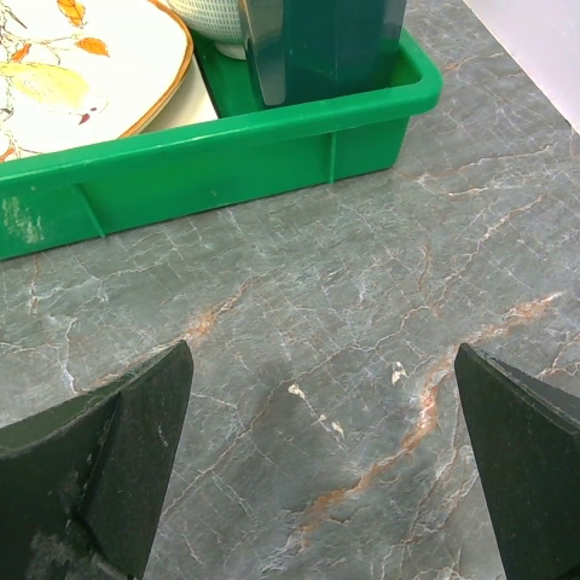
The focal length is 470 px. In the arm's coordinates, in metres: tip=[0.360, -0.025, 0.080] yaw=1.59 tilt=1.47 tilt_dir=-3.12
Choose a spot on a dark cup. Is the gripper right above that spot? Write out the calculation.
Dark cup: at (312, 48)
Spot straight below the gripper: (320, 426)
Offset right in the picture ≈ -0.007 m
Offset up in the picture ≈ 0.149 m
Picture right, in the arm's axes = (cos(yaw), sin(yaw)) = (cos(1.59), sin(1.59)) = (-0.019, 1.000)
Picture up, in the arm's axes = (-sin(yaw), cos(yaw)) = (-1.000, -0.019)
Move = offset right * picture right + offset up * picture up = -0.007 * (-0.019, 1.000) + 0.149 * (-1.000, -0.019) = (-0.149, -0.010) m
Target = tip + move = (0.360, -0.025) + (-0.149, -0.010) = (0.211, -0.035) m
Distance to move = sqrt((-0.149)^2 + (-0.010)^2) = 0.149 m
Lined up (within 0.02 m)? 0.149 >= 0.02, so no
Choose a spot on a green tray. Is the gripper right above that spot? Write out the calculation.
Green tray: at (24, 206)
Spot straight below the gripper: (320, 426)
Offset right in the picture ≈ -0.134 m
Offset up in the picture ≈ 0.084 m
Picture right, in the arm's axes = (cos(yaw), sin(yaw)) = (cos(1.59), sin(1.59)) = (-0.019, 1.000)
Picture up, in the arm's axes = (-sin(yaw), cos(yaw)) = (-1.000, -0.019)
Move = offset right * picture right + offset up * picture up = -0.134 * (-0.019, 1.000) + 0.084 * (-1.000, -0.019) = (-0.081, -0.136) m
Target = tip + move = (0.360, -0.025) + (-0.081, -0.136) = (0.279, -0.161) m
Distance to move = sqrt((-0.081)^2 + (-0.136)^2) = 0.158 m
Lined up (within 0.02 m)? 0.158 >= 0.02, so no
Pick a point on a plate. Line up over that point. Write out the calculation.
Plate: at (48, 75)
Spot straight below the gripper: (320, 426)
Offset right in the picture ≈ -0.169 m
Offset up in the picture ≈ 0.204 m
Picture right, in the arm's axes = (cos(yaw), sin(yaw)) = (cos(1.59), sin(1.59)) = (-0.019, 1.000)
Picture up, in the arm's axes = (-sin(yaw), cos(yaw)) = (-1.000, -0.019)
Move = offset right * picture right + offset up * picture up = -0.169 * (-0.019, 1.000) + 0.204 * (-1.000, -0.019) = (-0.201, -0.173) m
Target = tip + move = (0.360, -0.025) + (-0.201, -0.173) = (0.159, -0.198) m
Distance to move = sqrt((-0.201)^2 + (-0.173)^2) = 0.265 m
Lined up already (within 0.02 m)? 0.265 >= 0.02, so no
